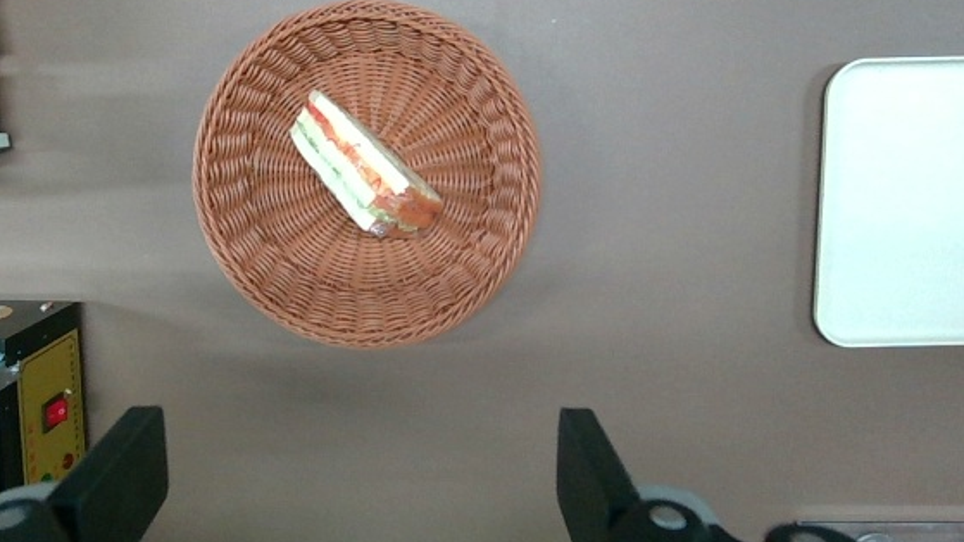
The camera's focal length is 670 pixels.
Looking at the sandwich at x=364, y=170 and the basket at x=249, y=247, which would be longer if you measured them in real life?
The basket

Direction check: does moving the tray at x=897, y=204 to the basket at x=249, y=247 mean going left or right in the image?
Left

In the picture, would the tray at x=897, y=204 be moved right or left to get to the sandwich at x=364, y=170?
Left

